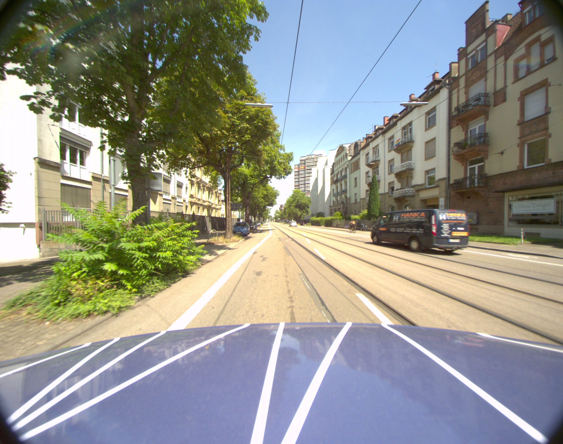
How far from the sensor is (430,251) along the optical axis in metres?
8.64

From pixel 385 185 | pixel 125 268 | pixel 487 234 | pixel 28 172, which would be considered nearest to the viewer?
pixel 125 268

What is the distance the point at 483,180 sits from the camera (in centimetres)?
1737

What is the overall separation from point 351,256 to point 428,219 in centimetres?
384

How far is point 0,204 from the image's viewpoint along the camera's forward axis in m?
4.74

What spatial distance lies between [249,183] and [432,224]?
19.5 m

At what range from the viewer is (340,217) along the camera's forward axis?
40.0 meters

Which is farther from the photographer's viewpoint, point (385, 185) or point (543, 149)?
point (385, 185)

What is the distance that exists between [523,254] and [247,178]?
2119 cm

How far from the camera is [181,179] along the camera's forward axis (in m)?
30.0

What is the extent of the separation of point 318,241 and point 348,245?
213cm

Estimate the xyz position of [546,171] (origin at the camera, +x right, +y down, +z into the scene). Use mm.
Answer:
(17973, -3562, 13446)

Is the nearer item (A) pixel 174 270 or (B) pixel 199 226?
(A) pixel 174 270

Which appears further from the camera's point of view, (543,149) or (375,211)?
(375,211)

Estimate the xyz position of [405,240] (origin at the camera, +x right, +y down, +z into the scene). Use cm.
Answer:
(591, 80, 952)

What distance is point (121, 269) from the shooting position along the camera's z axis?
4.03 metres

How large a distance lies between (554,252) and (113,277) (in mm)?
15654

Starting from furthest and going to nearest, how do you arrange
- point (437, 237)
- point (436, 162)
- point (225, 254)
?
point (436, 162), point (225, 254), point (437, 237)

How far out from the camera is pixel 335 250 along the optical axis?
9121 mm

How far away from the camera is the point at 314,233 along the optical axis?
1889 cm

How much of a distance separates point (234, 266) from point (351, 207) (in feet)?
137

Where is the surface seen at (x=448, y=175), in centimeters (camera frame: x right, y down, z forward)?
(1742, -506, 2071)

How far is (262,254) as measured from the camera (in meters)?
9.67
